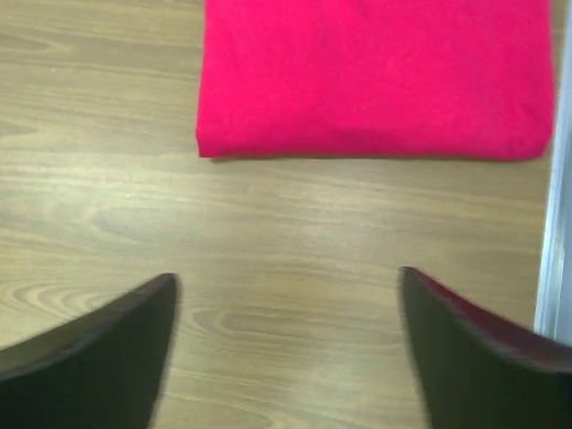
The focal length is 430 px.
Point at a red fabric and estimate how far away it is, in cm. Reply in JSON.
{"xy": [338, 55], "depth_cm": 32.9}
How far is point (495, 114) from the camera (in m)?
0.33
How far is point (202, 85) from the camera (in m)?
0.33
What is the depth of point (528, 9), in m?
0.33
